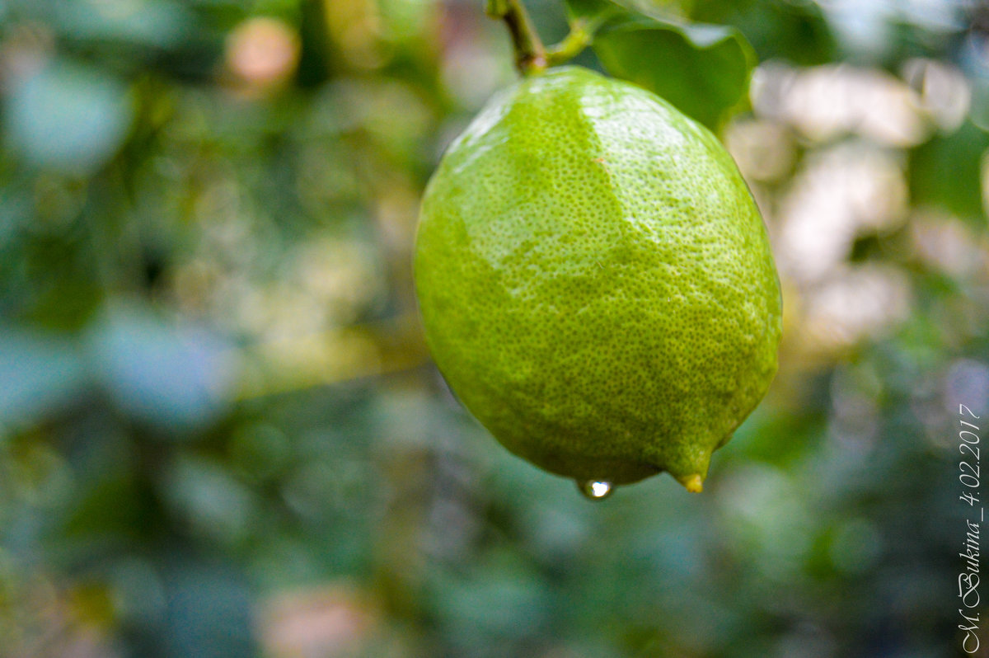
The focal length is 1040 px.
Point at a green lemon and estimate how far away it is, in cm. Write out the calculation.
Pixel: (598, 280)
Opposite edges: (518, 84), (687, 488)
Span in the image = √((687 - 518)² + (488 - 84)²) = 438 px
Physical span ≈ 7.8 cm
Depth = focal length × physical span / span in the image = 1040 × 7.8 / 438 = 18.5 cm
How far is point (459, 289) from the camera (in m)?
0.191
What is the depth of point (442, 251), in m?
0.194
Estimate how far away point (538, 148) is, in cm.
19.1
